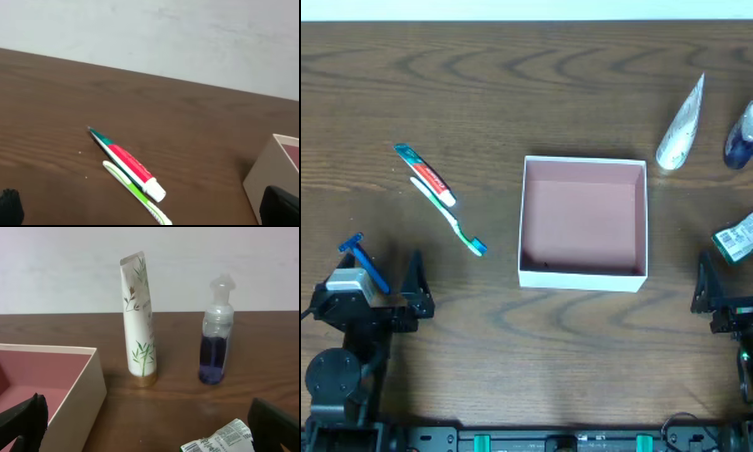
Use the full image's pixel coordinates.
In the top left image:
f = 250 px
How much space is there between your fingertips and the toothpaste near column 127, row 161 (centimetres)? About 23.3 centimetres
